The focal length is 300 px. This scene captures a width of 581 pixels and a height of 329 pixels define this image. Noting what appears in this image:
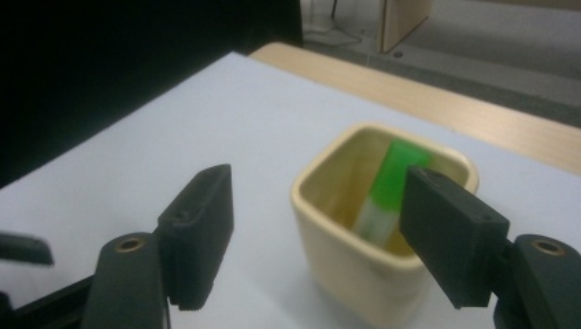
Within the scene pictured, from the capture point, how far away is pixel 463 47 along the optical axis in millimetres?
1632

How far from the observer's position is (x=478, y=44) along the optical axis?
1.625 meters

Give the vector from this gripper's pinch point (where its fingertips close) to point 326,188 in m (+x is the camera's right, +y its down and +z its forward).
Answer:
(0.016, 0.010, 0.089)

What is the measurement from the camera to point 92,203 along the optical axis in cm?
33.9

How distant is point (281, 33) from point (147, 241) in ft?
4.375

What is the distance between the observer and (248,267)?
0.260 meters

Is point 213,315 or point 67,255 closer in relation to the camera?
point 213,315

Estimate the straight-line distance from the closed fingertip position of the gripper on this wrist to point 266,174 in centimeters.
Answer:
22.1

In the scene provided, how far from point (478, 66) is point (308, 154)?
5.128 feet

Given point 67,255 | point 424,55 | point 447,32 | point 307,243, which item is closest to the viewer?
point 307,243

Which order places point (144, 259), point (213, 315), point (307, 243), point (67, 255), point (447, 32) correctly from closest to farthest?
point (144, 259)
point (307, 243)
point (213, 315)
point (67, 255)
point (447, 32)

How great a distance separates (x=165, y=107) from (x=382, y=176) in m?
0.376

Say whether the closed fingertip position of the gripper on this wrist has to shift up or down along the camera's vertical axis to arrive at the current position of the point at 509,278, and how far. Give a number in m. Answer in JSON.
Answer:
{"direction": "down", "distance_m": 0.018}

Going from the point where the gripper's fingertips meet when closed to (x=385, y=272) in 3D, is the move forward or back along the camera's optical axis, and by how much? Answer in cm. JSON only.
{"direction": "forward", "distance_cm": 2.8}

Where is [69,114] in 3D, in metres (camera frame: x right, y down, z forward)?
(-0.584, -0.132, 0.781)

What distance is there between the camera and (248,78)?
0.471 m

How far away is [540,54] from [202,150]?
1.853m

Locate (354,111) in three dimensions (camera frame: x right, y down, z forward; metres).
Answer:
(0.082, -0.067, 0.380)

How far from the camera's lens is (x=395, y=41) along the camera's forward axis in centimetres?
170.3

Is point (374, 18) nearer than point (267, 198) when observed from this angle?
No

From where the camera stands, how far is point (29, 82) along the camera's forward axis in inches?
27.68

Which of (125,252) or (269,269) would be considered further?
(269,269)

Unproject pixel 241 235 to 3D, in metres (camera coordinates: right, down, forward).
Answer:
(-0.046, 0.067, 0.284)

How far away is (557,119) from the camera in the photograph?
1.195 meters

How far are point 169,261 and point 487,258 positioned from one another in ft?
0.240

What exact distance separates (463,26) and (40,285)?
7.163 feet

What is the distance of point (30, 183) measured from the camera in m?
0.377
